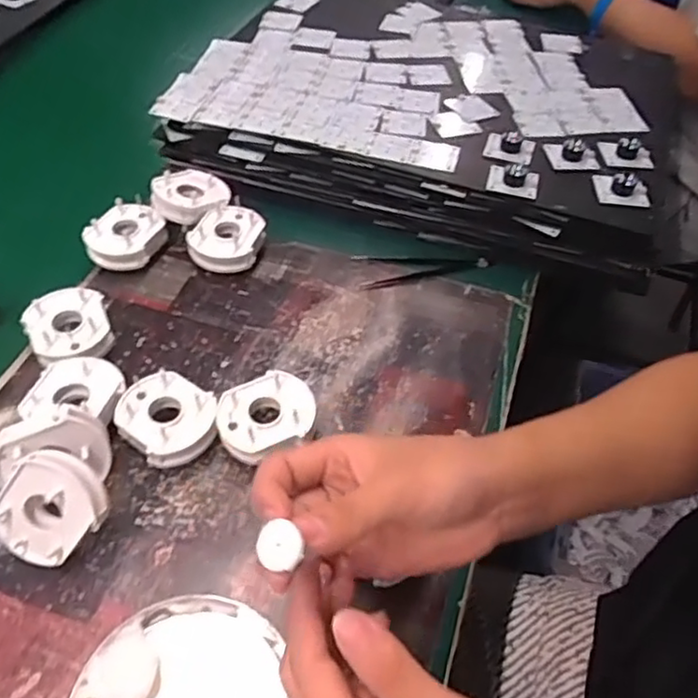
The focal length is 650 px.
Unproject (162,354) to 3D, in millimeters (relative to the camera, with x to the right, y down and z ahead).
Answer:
(-155, 5, 542)

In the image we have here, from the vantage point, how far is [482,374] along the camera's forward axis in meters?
0.545

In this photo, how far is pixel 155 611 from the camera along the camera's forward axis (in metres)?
0.404

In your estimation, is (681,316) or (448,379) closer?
(448,379)

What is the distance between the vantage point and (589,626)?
0.582 meters

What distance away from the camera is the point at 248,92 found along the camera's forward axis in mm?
676

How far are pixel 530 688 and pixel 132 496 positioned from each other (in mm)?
378

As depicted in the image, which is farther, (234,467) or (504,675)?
(504,675)

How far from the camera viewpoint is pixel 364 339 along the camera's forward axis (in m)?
0.557

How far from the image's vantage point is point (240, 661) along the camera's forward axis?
0.396 m

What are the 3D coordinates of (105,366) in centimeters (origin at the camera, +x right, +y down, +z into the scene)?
(-18.3, 1.3, 49.1)

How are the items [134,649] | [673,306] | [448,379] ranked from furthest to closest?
[673,306], [448,379], [134,649]

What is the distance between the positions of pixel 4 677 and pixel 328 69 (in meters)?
0.630

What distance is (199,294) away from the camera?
0.586 meters

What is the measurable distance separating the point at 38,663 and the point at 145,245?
0.339 meters

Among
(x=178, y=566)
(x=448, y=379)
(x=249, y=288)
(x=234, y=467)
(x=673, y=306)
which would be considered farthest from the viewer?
(x=673, y=306)

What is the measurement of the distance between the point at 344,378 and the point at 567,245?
0.244 meters

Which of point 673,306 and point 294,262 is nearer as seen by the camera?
point 294,262

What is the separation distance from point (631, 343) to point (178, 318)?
1.521 meters

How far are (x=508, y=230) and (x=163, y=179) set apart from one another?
1.078 ft

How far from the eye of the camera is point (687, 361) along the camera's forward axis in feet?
1.442

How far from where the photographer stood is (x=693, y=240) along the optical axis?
106.6 centimetres

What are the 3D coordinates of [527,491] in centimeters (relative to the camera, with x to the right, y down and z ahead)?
(9.2, 7.3, 33.5)
